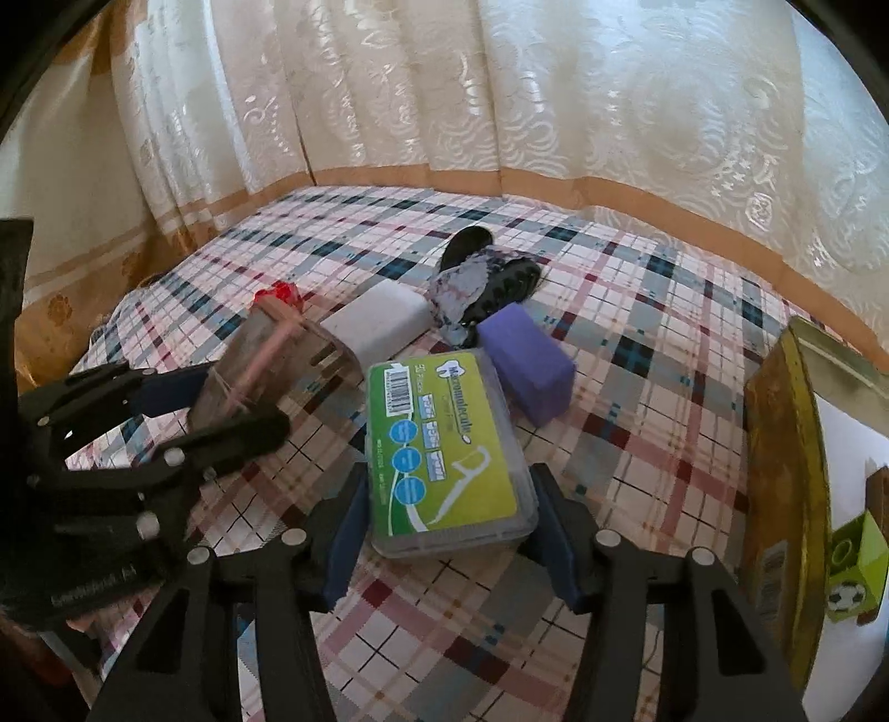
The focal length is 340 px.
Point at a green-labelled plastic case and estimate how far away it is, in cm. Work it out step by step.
Pixel: (445, 450)
Endpoints: (367, 463), (517, 443)
Apparent span = sqrt((517 - 367)^2 + (463 - 443)^2) = 151 px
Physical span: about 5.0 cm
Depth = focal length * physical span / apparent span = 340 * 5.0 / 151 = 11.3 cm
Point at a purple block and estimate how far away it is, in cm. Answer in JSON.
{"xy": [525, 364], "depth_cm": 12.0}
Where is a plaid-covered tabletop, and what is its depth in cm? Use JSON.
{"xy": [639, 345], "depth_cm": 16.7}
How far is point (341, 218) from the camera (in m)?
0.319
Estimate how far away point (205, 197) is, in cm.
48.3
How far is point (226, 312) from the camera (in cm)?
23.1
